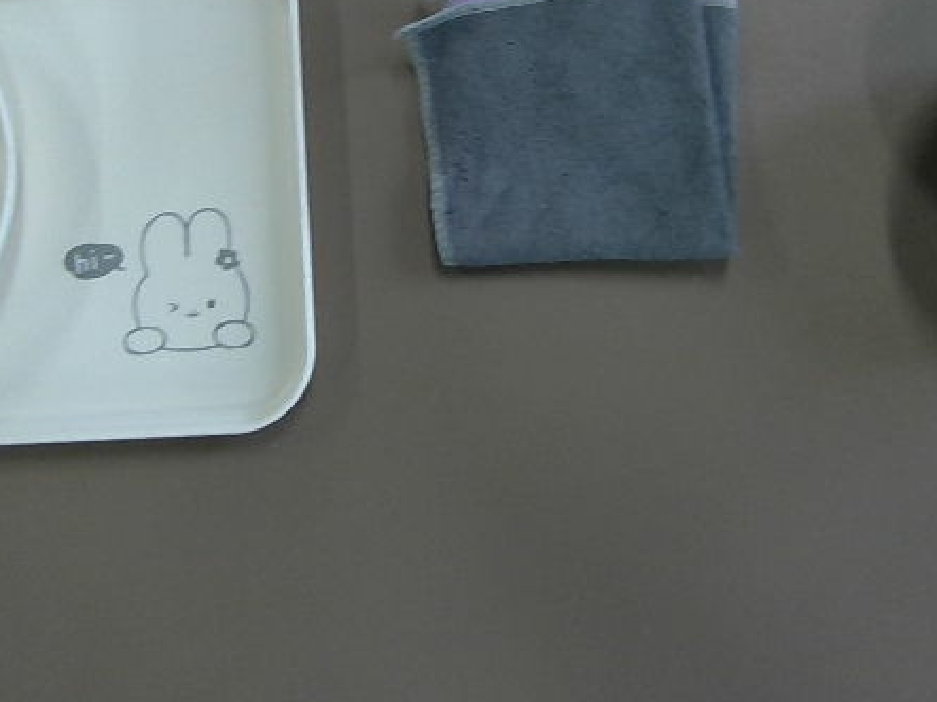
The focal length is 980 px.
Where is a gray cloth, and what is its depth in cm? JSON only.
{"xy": [577, 88], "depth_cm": 41.9}
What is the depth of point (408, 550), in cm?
40.6
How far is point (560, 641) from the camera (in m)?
0.393
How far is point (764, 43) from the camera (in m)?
0.418
